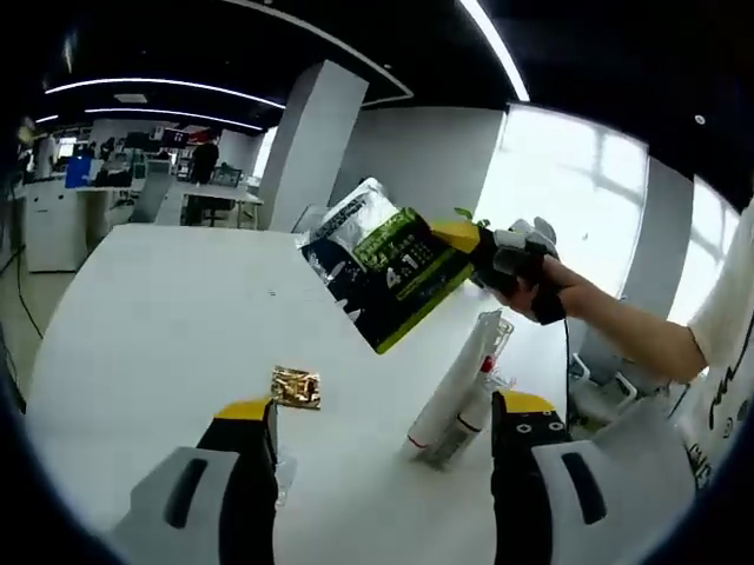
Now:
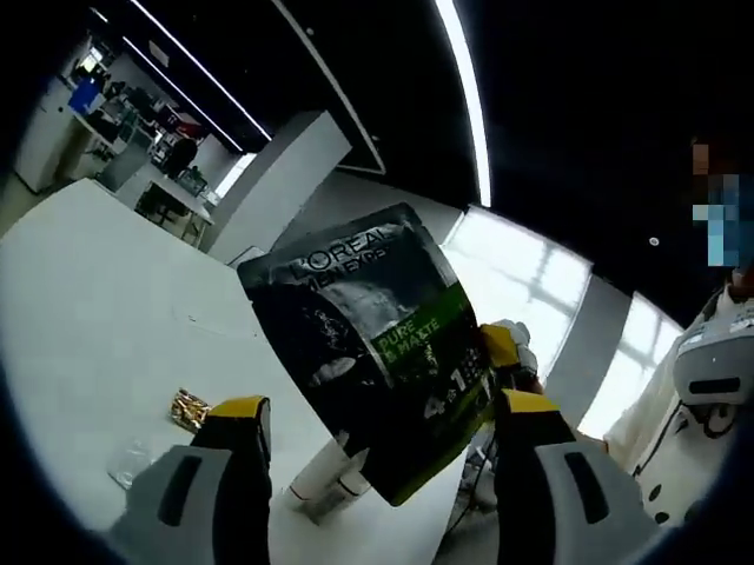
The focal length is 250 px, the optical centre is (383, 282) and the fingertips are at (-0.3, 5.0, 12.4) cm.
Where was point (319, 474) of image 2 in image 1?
[436, 416]
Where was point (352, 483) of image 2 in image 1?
[474, 418]
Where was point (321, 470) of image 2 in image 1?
[437, 411]
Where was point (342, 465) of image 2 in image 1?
[461, 400]
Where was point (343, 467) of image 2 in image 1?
[462, 402]
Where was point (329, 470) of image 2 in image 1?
[446, 409]
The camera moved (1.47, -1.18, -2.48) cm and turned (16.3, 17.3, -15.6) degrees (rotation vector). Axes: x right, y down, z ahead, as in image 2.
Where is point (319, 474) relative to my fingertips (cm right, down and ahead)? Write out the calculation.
In image 1: (436, 416)
Lens distortion: too large to triangulate
Depth ≈ 18.1 cm
Right of the camera ≈ -6.1 cm
Down from the camera ≈ 18.6 cm
Offset = (right, down, depth) - fingertips = (-6.1, 18.6, 18.1) - (-0.3, 5.0, 12.4) = (-5.8, 13.6, 5.7) cm
Would closing now pinch that exact spot? no
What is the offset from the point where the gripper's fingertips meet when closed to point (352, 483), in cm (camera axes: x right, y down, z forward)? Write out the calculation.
In image 1: (474, 418)
Lens distortion: too large to triangulate
Depth ≈ 18.1 cm
Right of the camera ≈ -2.9 cm
Down from the camera ≈ 19.4 cm
Offset = (right, down, depth) - fingertips = (-2.9, 19.4, 18.1) - (-0.3, 5.0, 12.4) = (-2.6, 14.4, 5.7) cm
Would closing now pinch that exact spot? no
